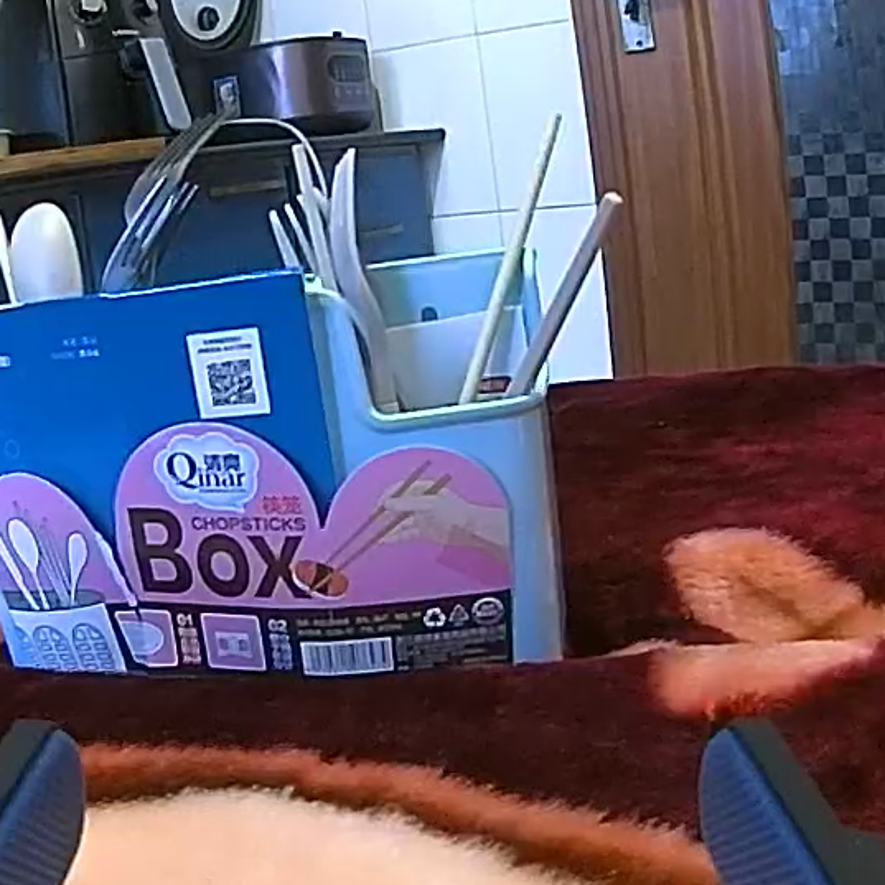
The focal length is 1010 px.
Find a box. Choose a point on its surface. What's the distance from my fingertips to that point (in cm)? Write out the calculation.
Where the fingertips would meet: pixel (395, 747), depth ≈ 12.9 cm
Box: pixel (187, 480), depth ≈ 27.9 cm
Forward = object depth − fingertip depth = 27.9 − 12.9 = 15.0 cm
Right of the fingertips ≈ -5.7 cm
Down from the fingertips ≈ -3.3 cm
Total distance = √(forward² + right² + down²) = √(15.0² + (-5.7)² + (-3.3)²) = 16.4 cm
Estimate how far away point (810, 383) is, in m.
0.520
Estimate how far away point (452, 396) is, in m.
0.325
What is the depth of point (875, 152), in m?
1.288
